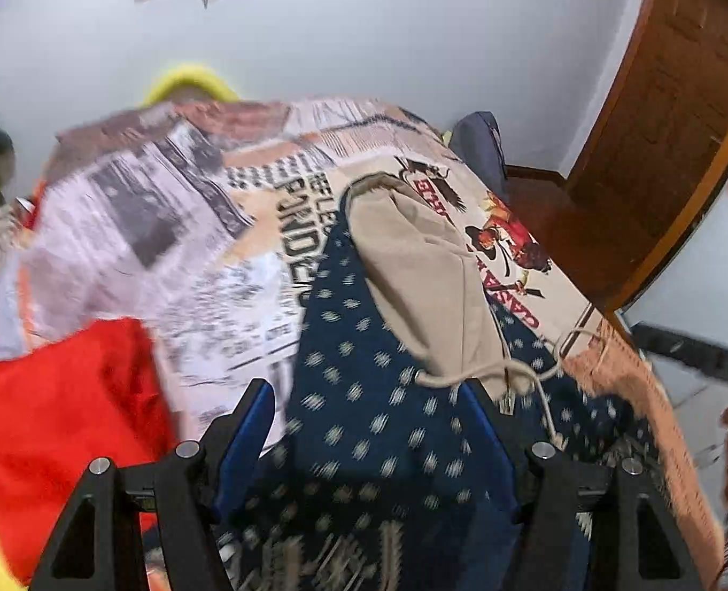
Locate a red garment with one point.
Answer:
[61, 421]

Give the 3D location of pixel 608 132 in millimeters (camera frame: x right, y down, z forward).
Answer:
(1417, -956, 1330)

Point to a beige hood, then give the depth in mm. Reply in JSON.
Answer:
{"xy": [418, 287], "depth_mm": 244}

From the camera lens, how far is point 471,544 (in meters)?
0.167

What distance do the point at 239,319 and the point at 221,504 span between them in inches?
8.97

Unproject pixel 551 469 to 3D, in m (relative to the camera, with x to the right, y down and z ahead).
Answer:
(0.046, 0.042, 0.062)

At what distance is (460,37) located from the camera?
1.005 m

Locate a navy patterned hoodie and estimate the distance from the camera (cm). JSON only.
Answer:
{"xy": [371, 436], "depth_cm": 19.8}

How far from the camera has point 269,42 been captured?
863 mm

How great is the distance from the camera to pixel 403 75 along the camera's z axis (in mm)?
1114

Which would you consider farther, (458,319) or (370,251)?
(370,251)

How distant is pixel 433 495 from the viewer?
0.184m

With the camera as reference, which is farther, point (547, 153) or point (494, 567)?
point (547, 153)

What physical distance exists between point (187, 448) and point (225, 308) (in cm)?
23.8

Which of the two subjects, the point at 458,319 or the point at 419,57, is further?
the point at 419,57

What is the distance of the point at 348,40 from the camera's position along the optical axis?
37.09 inches

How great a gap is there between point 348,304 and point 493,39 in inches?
58.41

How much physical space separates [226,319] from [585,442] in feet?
1.173

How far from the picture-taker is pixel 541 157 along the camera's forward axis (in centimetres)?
168.1

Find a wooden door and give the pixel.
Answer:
[676,131]

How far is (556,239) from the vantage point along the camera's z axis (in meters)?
1.427
